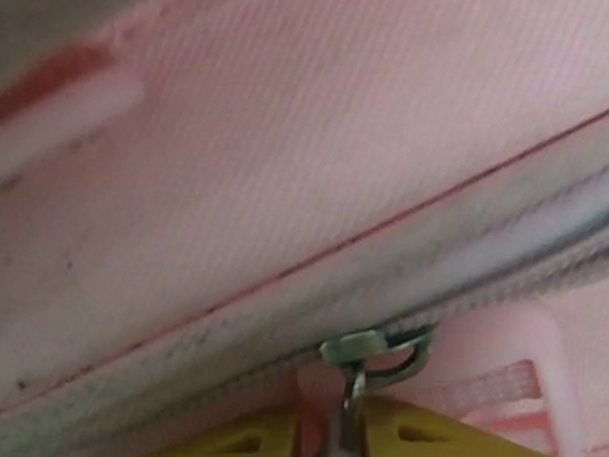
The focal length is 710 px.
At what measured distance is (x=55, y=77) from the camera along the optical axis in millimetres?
69

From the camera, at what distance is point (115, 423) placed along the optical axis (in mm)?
82

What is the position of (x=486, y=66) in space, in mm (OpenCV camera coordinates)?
(19, -17, 72)

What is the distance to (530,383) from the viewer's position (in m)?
0.10

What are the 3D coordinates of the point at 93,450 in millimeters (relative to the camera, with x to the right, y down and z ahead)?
(-25, 26, 85)

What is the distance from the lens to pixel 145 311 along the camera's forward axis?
7.6 cm

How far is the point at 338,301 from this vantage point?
0.08 m

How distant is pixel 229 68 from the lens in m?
0.07

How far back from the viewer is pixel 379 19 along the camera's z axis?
0.07 meters

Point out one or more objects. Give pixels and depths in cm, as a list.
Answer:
- slider (376, 349): 8.4 cm

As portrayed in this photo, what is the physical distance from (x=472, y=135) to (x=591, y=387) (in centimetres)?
5.5

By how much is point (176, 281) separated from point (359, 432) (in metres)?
0.03

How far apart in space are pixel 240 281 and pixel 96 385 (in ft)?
0.06

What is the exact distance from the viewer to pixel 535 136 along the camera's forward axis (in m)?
0.07

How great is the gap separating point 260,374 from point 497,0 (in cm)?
5.0
